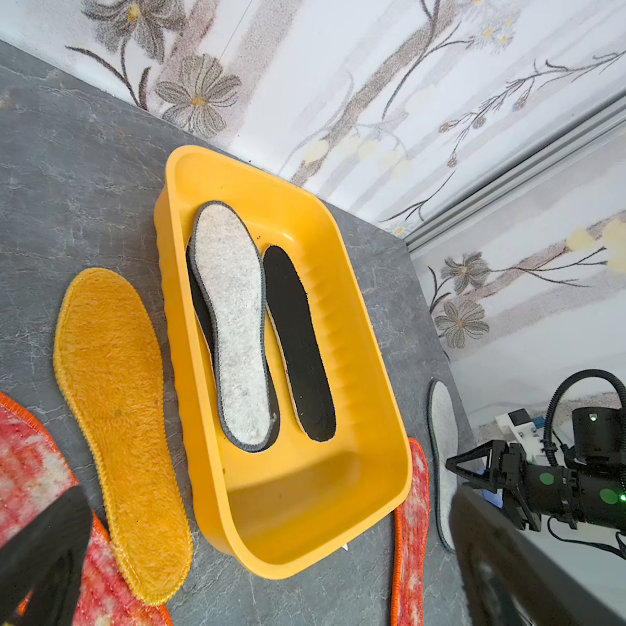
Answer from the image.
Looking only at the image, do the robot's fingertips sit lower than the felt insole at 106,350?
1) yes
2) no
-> 1) yes
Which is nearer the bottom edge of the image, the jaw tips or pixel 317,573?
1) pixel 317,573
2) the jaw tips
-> 1) pixel 317,573
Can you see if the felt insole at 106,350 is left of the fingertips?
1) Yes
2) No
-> 1) Yes
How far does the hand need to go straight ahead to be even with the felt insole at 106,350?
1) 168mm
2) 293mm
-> 1) 168mm
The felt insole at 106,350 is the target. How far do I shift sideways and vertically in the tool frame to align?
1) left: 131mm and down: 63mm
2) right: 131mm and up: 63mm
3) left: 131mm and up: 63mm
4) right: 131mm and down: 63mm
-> 1) left: 131mm and down: 63mm
